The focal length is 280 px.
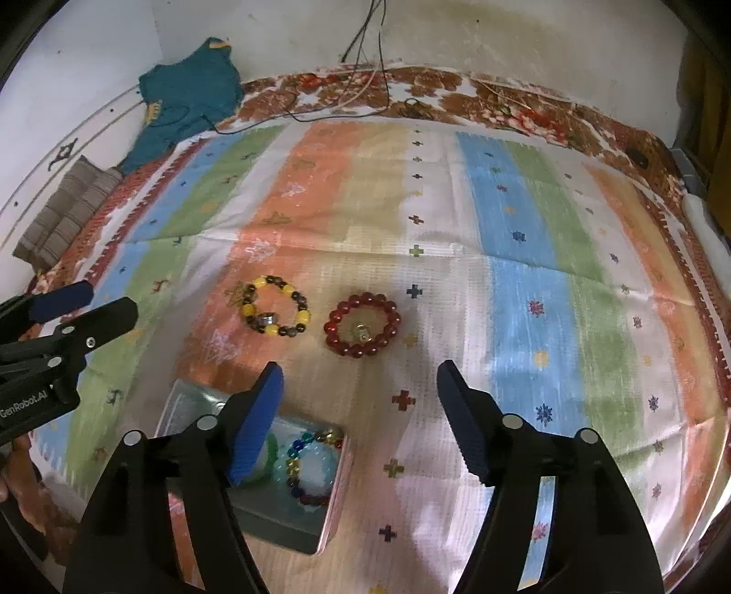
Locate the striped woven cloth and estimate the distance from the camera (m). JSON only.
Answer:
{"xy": [525, 283], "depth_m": 0.284}

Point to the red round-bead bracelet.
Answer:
[362,324]

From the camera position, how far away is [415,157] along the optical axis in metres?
0.443

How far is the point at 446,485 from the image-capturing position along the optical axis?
177 millimetres

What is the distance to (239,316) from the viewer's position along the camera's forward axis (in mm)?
284

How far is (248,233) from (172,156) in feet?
1.634

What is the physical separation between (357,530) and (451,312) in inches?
8.65

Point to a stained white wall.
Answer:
[502, 41]

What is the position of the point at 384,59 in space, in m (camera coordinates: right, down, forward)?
(0.066, -0.785, 0.671)

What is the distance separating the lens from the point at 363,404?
0.232m

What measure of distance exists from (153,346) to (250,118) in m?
0.684

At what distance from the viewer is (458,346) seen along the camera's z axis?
0.831 feet

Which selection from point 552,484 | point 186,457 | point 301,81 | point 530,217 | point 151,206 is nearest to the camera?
point 186,457

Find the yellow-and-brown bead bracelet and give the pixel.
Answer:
(275,312)

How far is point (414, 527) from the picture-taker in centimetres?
15.9

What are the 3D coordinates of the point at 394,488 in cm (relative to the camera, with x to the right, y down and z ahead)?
(2.3, 14.5, 18.0)

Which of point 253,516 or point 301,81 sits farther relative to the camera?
point 301,81

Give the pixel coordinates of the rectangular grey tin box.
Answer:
(319, 525)

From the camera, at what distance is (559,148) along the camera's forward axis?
504mm

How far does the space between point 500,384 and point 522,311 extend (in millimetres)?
86

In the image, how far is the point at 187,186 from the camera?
1.478 ft

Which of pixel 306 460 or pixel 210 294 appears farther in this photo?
pixel 210 294
